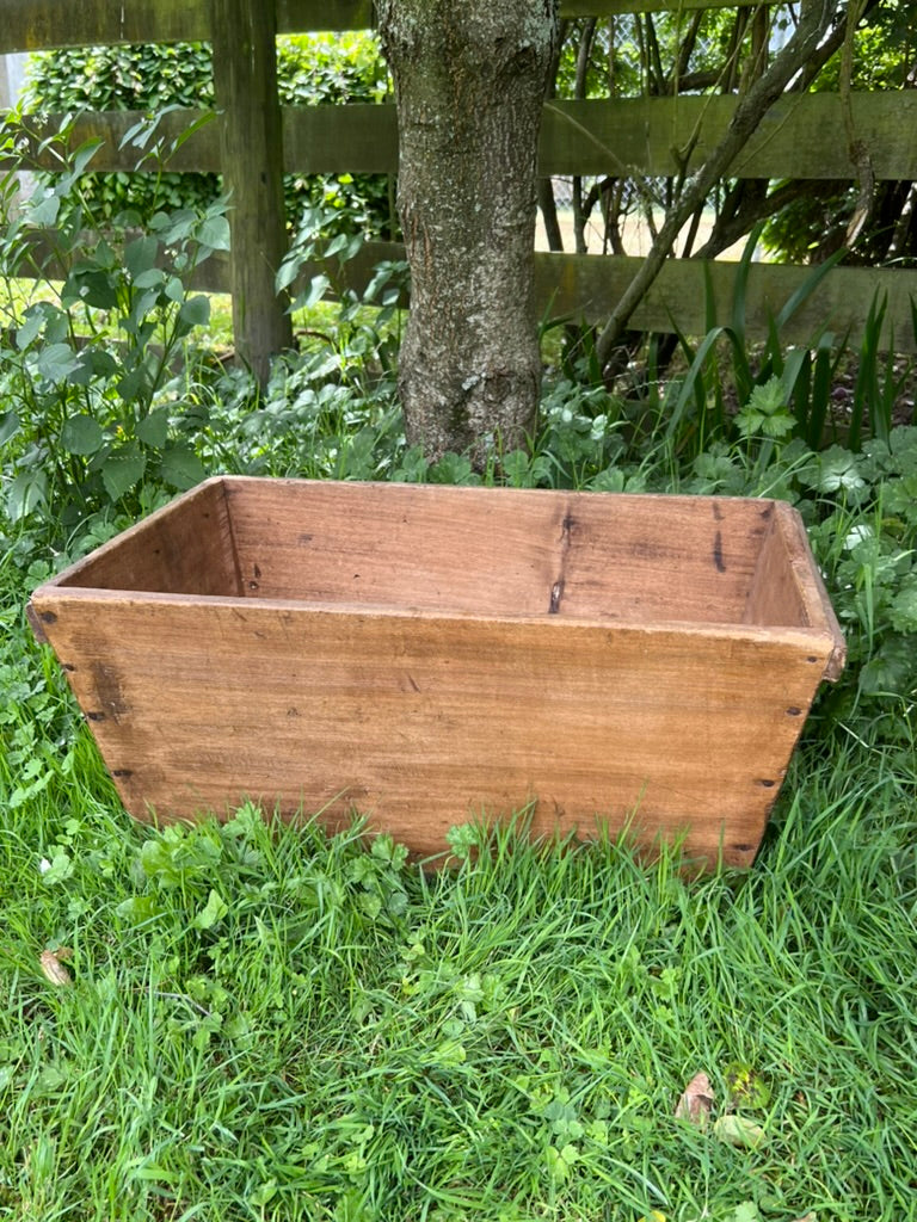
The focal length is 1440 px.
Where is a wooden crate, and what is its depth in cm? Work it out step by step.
Position in the image: (451, 655)
Opposite edges: (42, 637), (836, 667)
Apparent span = sqrt((836 - 42)^2 + (667 - 637)^2) = 795 px
True span ≈ 72.0 cm
Distance from the camera = focal length * true span / apparent span = 1440 * 72.0 / 795 = 130.4 cm
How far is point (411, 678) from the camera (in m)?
1.252
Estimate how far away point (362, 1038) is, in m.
1.214
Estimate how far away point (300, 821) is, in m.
1.354
